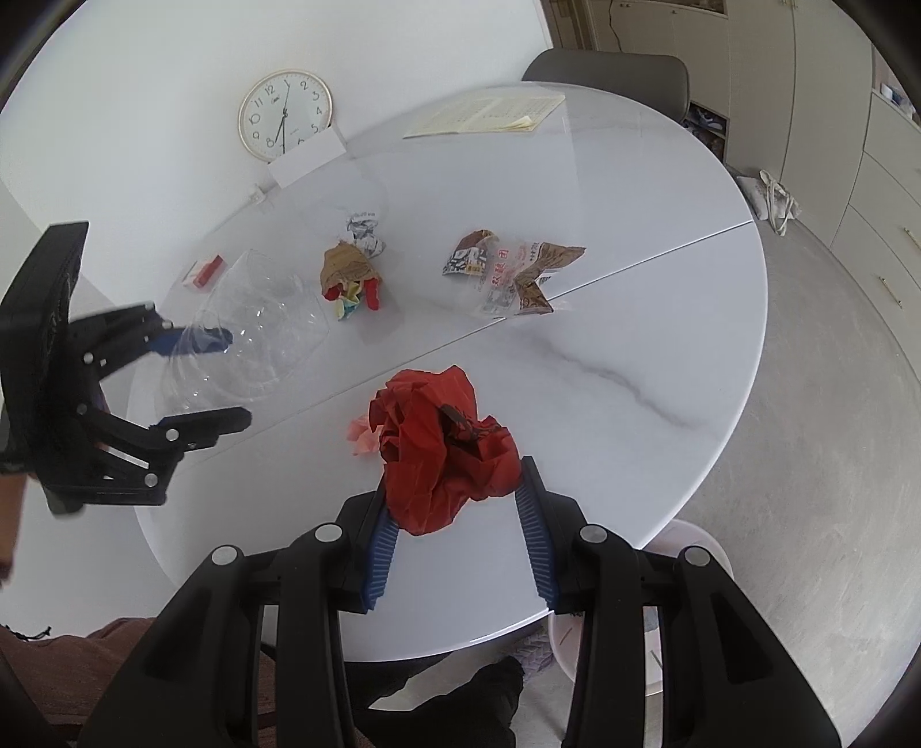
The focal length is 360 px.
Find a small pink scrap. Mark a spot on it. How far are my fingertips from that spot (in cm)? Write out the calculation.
Where the fingertips would meet: pixel (462, 476), depth ~ 12.9 cm
Small pink scrap: pixel (360, 432), depth ~ 29.9 cm
Forward = object depth - fingertip depth = 29.9 - 12.9 = 17.0 cm
Right of the fingertips ~ -8.8 cm
Down from the fingertips ~ 1.0 cm
Distance = sqrt(forward**2 + right**2 + down**2) = sqrt(17.0**2 + (-8.8)**2 + 1.0**2) = 19.2 cm
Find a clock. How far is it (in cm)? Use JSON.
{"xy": [289, 105], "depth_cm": 60.1}
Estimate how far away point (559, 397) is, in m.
0.267
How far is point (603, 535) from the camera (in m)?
0.074
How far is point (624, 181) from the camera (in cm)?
36.9
